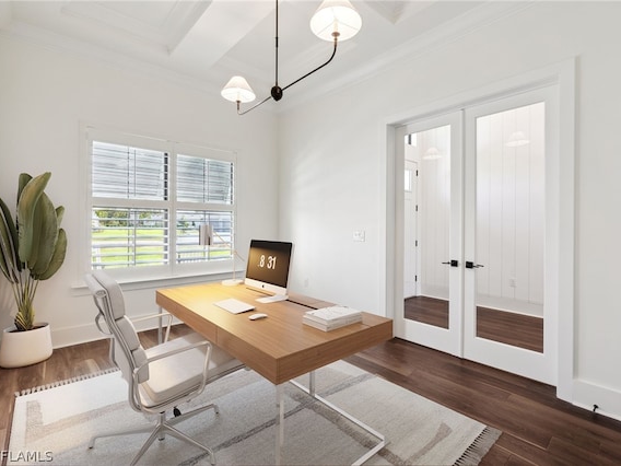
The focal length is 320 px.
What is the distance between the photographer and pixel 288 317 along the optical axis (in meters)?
1.93

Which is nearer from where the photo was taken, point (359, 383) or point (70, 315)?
point (359, 383)

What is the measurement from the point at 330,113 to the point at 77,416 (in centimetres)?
384

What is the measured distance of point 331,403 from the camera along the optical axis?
7.48 feet

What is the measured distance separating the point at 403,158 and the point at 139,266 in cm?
327

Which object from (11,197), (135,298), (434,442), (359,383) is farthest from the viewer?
(135,298)

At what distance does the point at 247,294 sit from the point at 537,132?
265cm

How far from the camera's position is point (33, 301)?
3269 millimetres

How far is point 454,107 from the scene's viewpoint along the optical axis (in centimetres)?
299

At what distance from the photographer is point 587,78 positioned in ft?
7.15

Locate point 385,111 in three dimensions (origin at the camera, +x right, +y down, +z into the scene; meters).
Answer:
(0.83, -1.33, 3.51)

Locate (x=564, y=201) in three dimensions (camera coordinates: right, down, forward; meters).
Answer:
(1.85, -0.23, 2.27)

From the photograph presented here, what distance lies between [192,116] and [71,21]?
1.40 m

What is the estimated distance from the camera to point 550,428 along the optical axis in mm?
1970

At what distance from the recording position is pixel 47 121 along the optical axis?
3.31 m

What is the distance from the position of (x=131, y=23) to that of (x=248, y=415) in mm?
3641

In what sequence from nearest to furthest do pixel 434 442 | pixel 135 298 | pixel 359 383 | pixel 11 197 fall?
1. pixel 434 442
2. pixel 359 383
3. pixel 11 197
4. pixel 135 298

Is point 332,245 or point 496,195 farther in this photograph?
point 332,245

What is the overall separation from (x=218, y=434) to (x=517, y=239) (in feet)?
8.85

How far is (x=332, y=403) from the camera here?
7.50ft

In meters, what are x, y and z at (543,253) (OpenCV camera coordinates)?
(1.87, 0.16, 2.51)

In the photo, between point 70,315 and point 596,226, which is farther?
point 70,315

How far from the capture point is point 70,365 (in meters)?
2.97
